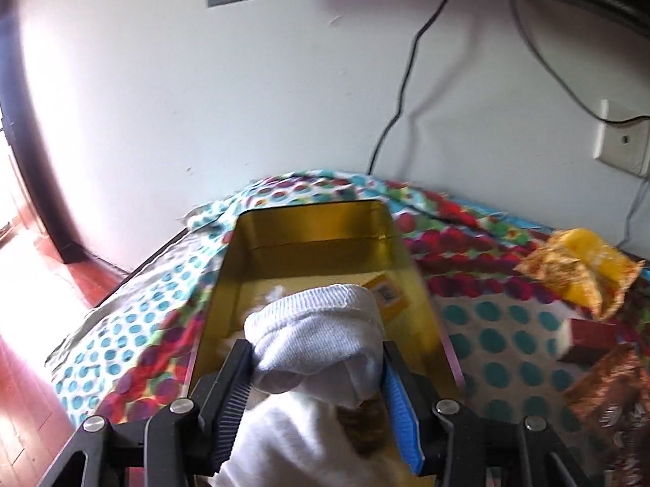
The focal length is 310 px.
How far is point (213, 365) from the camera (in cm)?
20.3
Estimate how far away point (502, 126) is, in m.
0.317
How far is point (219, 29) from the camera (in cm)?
39.6
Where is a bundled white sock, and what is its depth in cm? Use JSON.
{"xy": [318, 342], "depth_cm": 10.4}
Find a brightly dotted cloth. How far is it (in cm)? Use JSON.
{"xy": [113, 349], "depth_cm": 43.3}
